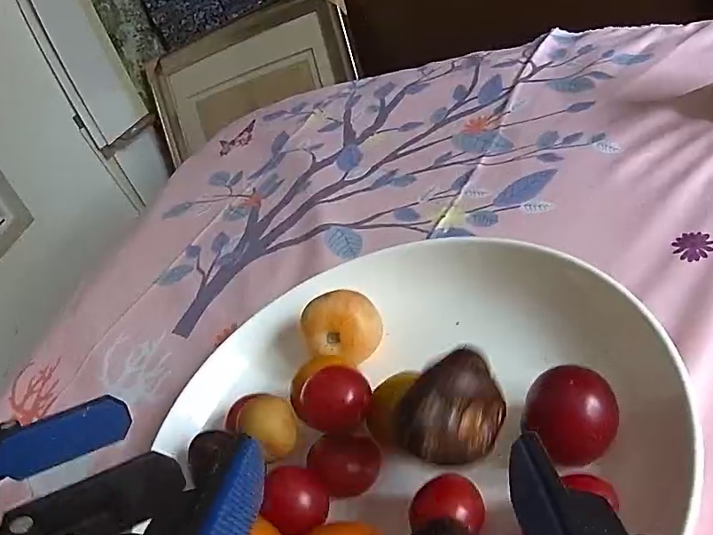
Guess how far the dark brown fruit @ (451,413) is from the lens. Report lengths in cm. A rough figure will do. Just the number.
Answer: 21
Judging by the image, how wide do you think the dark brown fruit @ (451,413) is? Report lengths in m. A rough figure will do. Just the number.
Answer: 0.04
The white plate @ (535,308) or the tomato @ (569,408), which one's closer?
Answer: tomato
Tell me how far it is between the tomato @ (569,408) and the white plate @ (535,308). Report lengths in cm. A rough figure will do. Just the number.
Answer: 8
